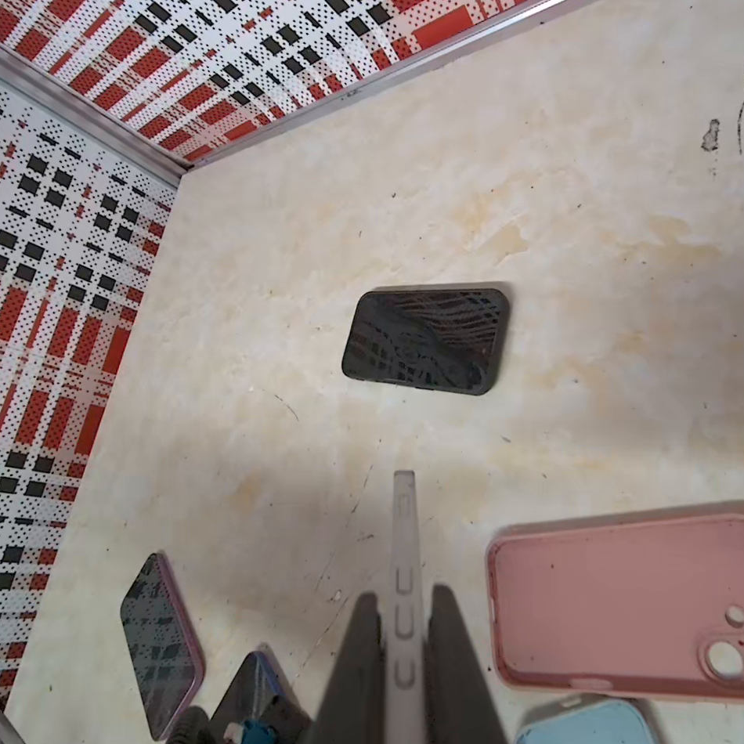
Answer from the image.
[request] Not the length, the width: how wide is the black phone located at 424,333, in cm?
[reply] Just about 7.4 cm.
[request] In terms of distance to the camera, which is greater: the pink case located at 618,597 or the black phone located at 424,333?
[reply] The black phone is further away.
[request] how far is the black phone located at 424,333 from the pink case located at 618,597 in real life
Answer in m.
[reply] I get 0.206 m.
